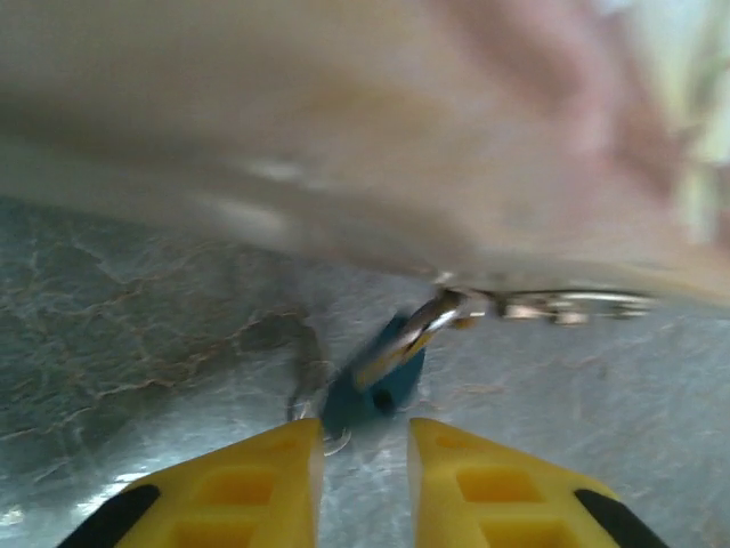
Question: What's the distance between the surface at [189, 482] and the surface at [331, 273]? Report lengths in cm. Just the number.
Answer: 6.7

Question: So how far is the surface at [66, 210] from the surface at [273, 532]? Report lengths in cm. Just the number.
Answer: 7.4

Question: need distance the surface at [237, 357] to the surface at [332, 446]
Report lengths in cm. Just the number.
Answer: 4.1

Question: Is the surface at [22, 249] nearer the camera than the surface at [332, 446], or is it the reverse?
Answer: surface at [22, 249]

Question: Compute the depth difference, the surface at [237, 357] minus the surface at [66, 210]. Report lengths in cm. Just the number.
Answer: 2.2

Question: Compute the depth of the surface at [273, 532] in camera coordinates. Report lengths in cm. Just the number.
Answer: 5.4

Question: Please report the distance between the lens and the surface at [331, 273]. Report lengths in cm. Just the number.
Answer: 12.2

